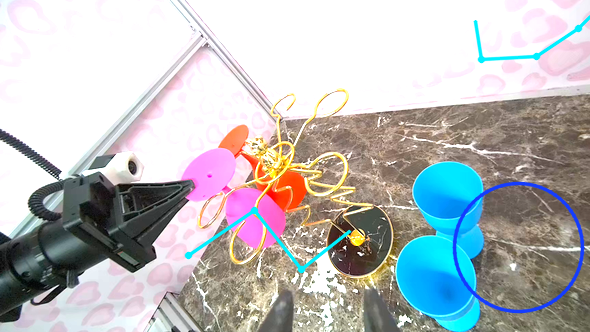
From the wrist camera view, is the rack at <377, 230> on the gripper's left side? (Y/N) N.
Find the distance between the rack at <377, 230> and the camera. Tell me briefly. 484 millimetres.
